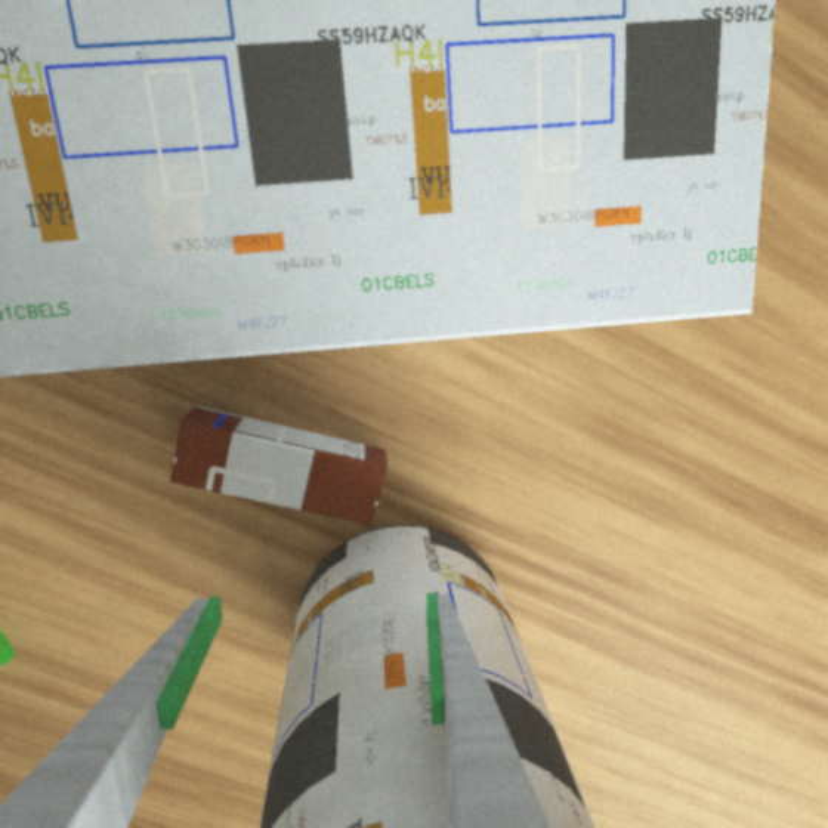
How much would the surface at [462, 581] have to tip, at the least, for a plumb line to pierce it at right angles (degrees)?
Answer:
90 deg
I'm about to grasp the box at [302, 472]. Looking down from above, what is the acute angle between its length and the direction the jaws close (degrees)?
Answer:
16 deg
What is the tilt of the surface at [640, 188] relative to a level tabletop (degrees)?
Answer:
0 deg
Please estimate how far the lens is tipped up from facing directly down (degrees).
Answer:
16 deg
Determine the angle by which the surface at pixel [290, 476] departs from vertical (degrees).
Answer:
90 deg
